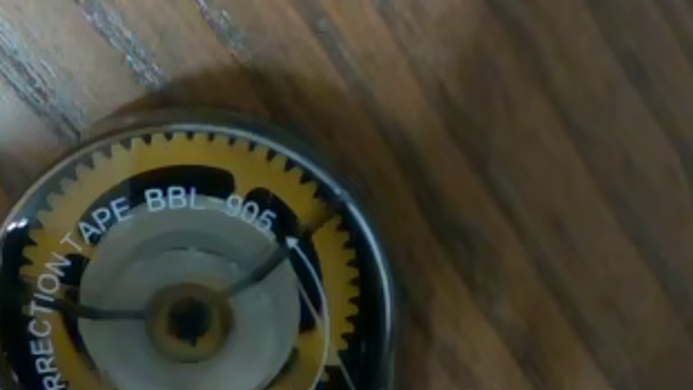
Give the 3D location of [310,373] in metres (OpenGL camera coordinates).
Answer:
(-0.004, -0.021, -0.085)

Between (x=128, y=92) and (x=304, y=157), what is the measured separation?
0.081ft

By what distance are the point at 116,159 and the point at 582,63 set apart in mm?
59

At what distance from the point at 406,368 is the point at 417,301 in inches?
0.39

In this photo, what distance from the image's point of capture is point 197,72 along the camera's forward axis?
88mm

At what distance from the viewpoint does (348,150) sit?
93mm

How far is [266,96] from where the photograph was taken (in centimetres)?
9.0

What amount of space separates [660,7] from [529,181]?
2.6 centimetres

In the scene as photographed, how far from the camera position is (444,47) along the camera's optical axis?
0.09 m

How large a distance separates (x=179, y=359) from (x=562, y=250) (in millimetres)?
53

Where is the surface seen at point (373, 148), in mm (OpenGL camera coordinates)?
(3, 6, -94)

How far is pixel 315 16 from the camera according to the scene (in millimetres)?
89

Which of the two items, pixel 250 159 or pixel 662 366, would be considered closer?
pixel 250 159

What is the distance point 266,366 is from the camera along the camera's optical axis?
84mm

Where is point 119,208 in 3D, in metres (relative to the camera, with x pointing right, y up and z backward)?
(-0.025, -0.001, -0.077)

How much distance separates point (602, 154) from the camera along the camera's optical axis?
9.9 cm

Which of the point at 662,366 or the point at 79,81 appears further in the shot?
the point at 662,366

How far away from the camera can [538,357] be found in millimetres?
105

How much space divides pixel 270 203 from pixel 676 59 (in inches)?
2.21

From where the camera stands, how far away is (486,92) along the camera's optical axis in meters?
0.09

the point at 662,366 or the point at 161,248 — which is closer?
the point at 161,248
